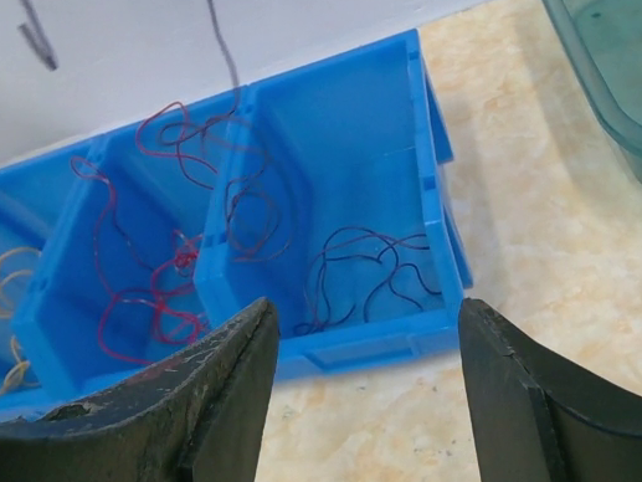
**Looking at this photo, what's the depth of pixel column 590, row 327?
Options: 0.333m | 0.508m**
0.333m

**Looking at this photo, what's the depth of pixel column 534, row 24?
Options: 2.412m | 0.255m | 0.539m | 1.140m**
0.539m

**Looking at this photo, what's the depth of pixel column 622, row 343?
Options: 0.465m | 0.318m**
0.318m

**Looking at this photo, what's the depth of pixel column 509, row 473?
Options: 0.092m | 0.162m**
0.092m

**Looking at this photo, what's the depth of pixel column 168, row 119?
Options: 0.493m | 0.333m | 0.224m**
0.493m

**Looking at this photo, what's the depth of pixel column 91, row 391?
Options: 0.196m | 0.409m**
0.409m

